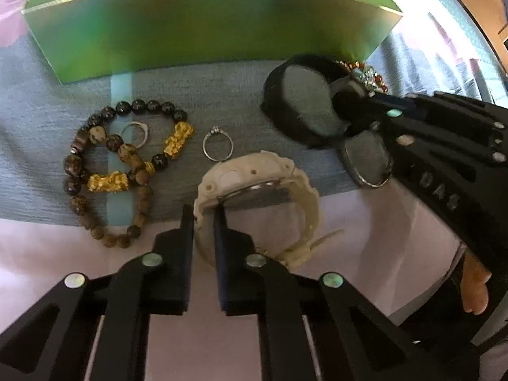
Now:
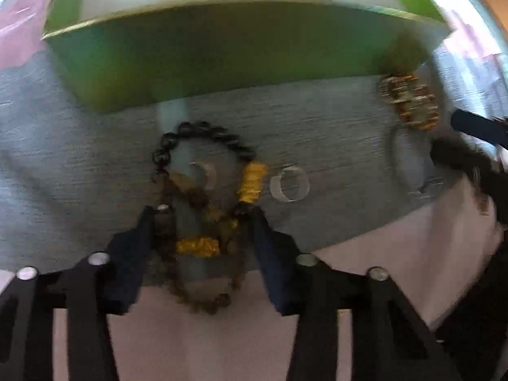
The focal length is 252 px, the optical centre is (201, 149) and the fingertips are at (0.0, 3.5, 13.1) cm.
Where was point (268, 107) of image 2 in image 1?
[209, 79]
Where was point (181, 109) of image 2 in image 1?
[132, 79]
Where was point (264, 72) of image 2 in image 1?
[211, 50]
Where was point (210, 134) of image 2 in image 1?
[151, 100]
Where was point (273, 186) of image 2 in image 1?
[199, 147]
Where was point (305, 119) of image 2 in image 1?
[241, 92]
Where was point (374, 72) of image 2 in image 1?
[320, 55]
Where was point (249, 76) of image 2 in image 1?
[198, 53]
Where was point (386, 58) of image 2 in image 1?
[333, 42]
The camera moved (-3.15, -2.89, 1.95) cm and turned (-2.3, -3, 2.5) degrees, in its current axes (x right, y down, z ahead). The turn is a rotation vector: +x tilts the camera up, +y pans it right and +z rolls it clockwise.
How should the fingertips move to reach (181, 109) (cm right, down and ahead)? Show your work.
In image 1: (132, 79)
Lens distortion: too large to triangulate
Depth by eye ≈ 14.7 cm
Right of the camera = (x - centre x) * depth / focal length = (181 - 201) * 14.7 / 252 = -1.2 cm
Down from the camera = (y - centre y) * depth / focal length = (109 - 149) * 14.7 / 252 = -2.3 cm
From the fingertips = (right, down, depth) - fingertips = (-1.2, -2.3, 14.7) - (0.0, 3.5, 13.1) = (-1.2, -5.8, 1.6) cm
Between the fingers? no
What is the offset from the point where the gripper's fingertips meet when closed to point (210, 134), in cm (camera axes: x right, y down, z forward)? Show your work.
In image 1: (151, 100)
Lens distortion: small
Without the rotation = (151, 100) rotated by (2.3, 3, -2.5) degrees = (162, 92)
Shift in x = 162 - 210 = -48 px
Pixels from centre = 162 - 201 = -39 px
Depth = (focal length * move right - pixels from centre * move ahead) / shift = (252 * (-3.15) - (-39) * 1.95) / (-48) = (-793.8 - (-76.05)) / (-48) = -717.75 / (-48) = 15.0 cm
Right of the camera = (x - centre x) * depth / focal length = (210 - 201) * 15.0 / 252 = 0.5 cm
Down from the camera = (y - centre y) * depth / focal length = (134 - 149) * 15.0 / 252 = -0.9 cm
From the fingertips = (right, down, depth) - fingertips = (0.5, -0.9, 15.0) - (0.0, 3.5, 13.1) = (0.5, -4.4, 1.9) cm
Between the fingers? no
